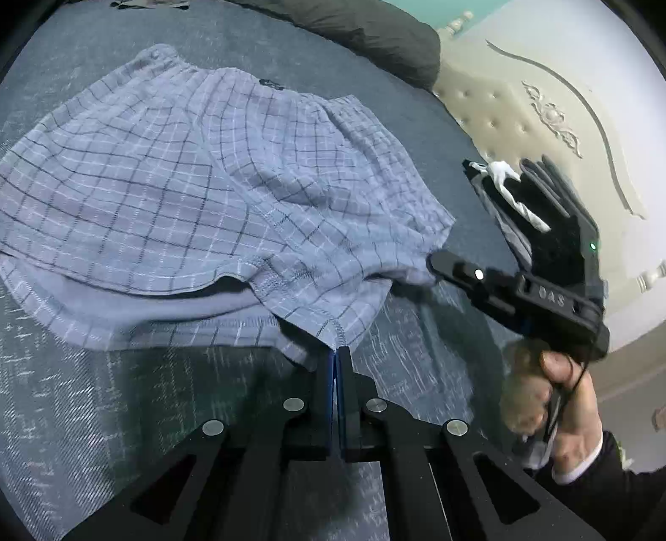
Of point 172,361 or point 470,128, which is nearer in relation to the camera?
point 172,361

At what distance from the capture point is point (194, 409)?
3.59 inches

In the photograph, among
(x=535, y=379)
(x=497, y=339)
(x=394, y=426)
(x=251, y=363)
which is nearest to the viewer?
(x=394, y=426)

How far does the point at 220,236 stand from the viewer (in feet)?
0.410

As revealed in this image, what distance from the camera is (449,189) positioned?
0.424m

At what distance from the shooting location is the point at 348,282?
6.41 inches

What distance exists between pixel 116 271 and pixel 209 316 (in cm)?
5.1

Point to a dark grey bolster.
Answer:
[374,29]

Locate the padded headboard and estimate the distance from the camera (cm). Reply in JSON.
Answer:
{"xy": [500, 105], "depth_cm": 71.3}

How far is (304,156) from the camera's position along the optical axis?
7.86 inches

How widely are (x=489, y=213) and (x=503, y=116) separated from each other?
567 mm

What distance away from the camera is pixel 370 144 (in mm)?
261

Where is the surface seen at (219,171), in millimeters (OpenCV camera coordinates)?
(-67, -59, 137)

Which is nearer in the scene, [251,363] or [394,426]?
[394,426]

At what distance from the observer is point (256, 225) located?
0.136m

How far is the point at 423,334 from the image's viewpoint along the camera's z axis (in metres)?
0.202

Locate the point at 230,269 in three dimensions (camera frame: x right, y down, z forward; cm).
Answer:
(-4.9, -0.1, 11.7)

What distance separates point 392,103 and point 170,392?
654 millimetres

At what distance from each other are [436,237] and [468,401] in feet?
0.602

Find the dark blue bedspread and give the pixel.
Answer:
[78,396]
